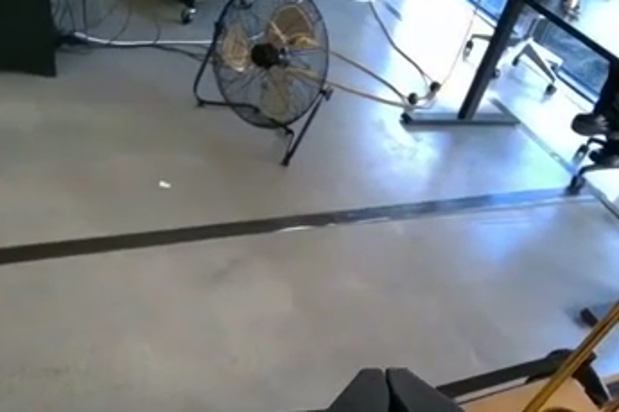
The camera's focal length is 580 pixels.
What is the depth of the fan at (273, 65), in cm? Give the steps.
Actual size ~ 51.9 cm
Edges: (216, 29), (325, 98)
Size in the image = sqrt((325 - 216)**2 + (98 - 29)**2) = 129 px
Depth = focal length * actual size / size in the image = 580 * 51.9 / 129 = 233.3 cm
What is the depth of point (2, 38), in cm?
222.2
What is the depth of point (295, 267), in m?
1.947
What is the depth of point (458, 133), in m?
2.968
